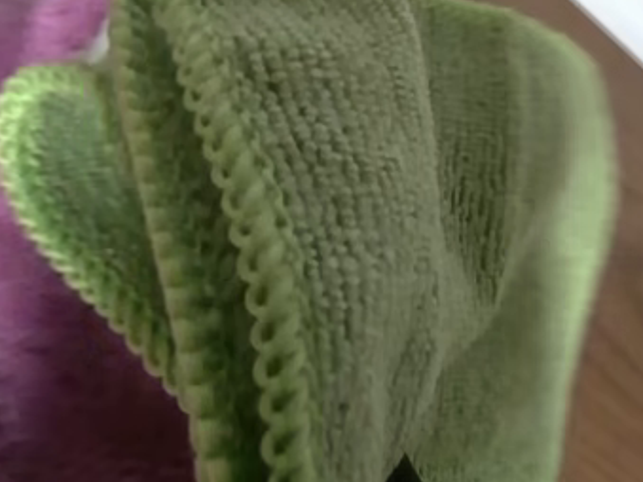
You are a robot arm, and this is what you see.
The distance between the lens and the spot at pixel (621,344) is 0.286 meters.
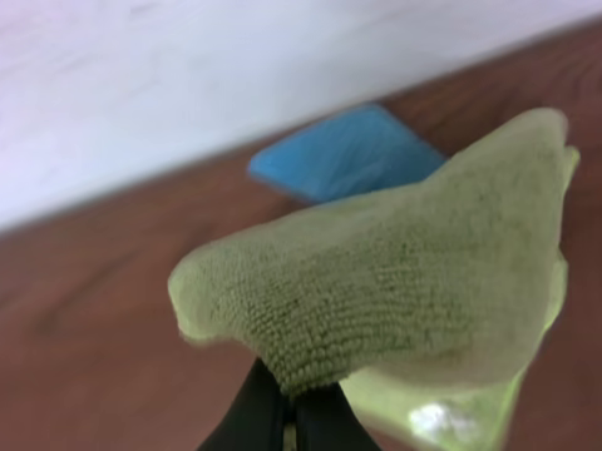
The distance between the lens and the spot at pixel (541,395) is 0.257 meters.
